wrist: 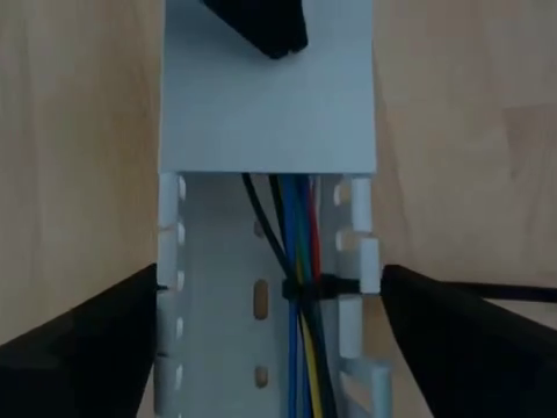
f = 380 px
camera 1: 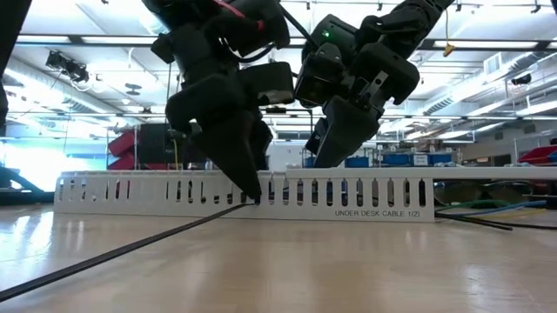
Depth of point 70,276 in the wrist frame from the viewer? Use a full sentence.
In camera coordinates, point 70,276 in the wrist frame has a depth of 129 millimeters.
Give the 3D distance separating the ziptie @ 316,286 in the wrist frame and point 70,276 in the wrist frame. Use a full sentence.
The estimated distance from point 70,276 in the wrist frame to the ziptie @ 316,286 in the wrist frame is 88 millimeters.
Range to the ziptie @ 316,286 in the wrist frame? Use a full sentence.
Along the camera's viewing axis, the ziptie @ 316,286 in the wrist frame is 111 millimeters out.
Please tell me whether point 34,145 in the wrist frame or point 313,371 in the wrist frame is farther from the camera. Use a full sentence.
Out of point 34,145 in the wrist frame and point 313,371 in the wrist frame, the one further from the camera is point 34,145 in the wrist frame.
